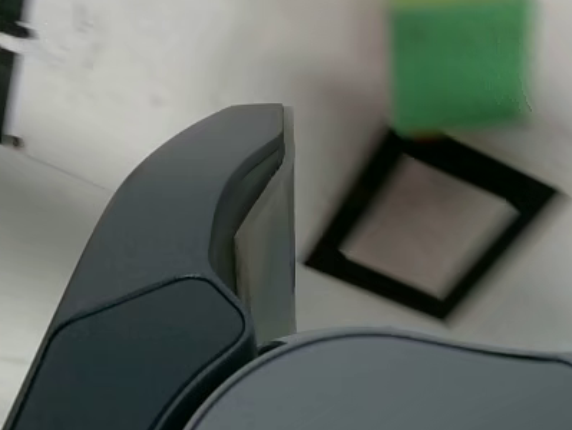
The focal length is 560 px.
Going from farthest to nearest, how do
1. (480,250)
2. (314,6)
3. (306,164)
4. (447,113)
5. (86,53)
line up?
1. (480,250)
2. (306,164)
3. (86,53)
4. (314,6)
5. (447,113)

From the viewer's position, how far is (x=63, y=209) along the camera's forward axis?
0.310 meters

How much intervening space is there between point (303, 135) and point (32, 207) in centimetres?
16.0

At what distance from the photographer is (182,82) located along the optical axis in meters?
0.258

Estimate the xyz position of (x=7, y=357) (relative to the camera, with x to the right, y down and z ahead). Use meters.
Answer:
(-0.196, 0.100, 0.394)

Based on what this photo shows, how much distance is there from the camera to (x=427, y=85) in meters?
0.172

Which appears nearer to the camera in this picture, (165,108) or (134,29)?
(134,29)

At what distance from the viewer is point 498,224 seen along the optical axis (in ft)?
0.953

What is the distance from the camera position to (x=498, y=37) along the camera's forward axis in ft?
0.532

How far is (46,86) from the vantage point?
0.870 ft

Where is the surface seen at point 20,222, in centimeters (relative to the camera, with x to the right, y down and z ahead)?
(-15.3, 0.4, 31.9)

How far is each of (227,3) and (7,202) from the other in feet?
0.571

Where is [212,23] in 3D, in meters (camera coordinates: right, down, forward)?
(-0.032, -0.084, 0.240)

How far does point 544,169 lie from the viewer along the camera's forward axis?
270 mm

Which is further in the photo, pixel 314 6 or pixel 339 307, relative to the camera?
pixel 339 307

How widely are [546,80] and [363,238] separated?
0.389 ft

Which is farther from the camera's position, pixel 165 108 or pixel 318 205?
pixel 318 205

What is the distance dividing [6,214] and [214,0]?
17.8 centimetres

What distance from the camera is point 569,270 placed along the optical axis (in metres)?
0.304

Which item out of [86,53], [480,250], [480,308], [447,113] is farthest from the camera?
[480,308]

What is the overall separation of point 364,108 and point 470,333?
162 millimetres

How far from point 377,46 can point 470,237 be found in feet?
0.383

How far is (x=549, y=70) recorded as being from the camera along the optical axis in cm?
24.0
